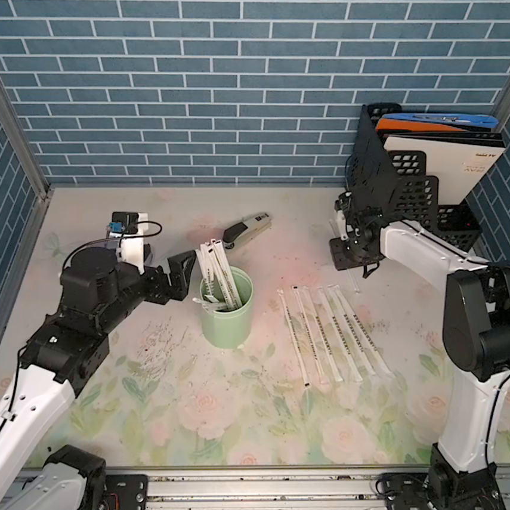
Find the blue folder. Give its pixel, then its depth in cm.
(466, 122), 96.9 cm
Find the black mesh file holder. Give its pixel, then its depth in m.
(377, 175), 0.971 m
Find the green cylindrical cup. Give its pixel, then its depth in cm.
(229, 328), 87.4 cm
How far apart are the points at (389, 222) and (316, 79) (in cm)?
44.9
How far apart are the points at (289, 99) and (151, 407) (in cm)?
75.1
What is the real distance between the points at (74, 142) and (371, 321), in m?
0.865
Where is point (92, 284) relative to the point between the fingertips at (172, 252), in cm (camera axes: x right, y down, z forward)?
-6.8, 2.6, -21.3
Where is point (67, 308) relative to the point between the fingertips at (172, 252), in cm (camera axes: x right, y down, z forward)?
-10.5, 5.9, -19.3
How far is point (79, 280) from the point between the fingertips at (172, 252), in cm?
23.7
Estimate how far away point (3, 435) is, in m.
0.453
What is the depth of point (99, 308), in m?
0.557
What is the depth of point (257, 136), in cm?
114.7
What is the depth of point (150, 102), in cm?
106.7
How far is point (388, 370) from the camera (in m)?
0.901
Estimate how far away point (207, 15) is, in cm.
90.4
